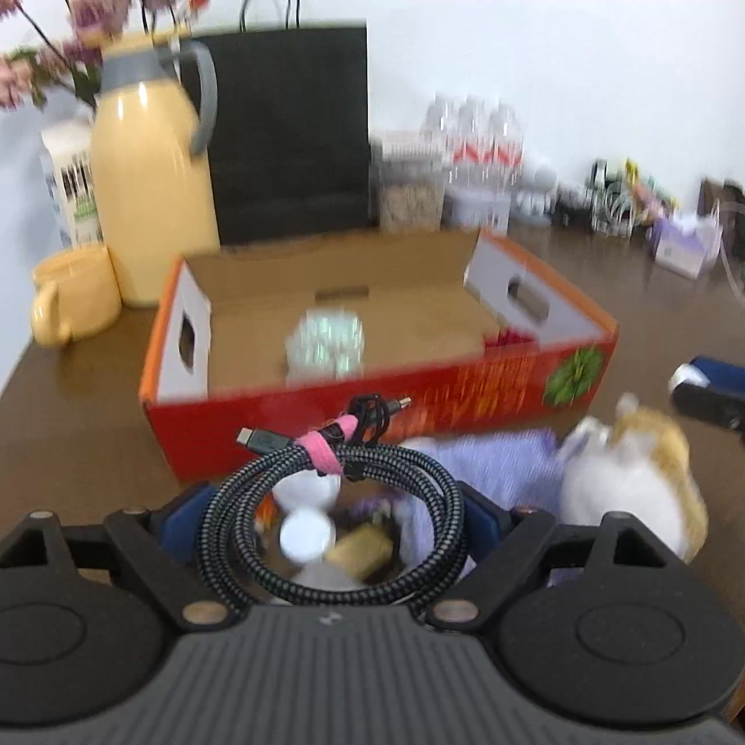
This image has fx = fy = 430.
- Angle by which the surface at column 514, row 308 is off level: 80°
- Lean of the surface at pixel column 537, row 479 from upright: 84°
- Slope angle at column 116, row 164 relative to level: 86°
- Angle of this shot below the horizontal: 37°
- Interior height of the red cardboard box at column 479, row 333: 7.1 centimeters
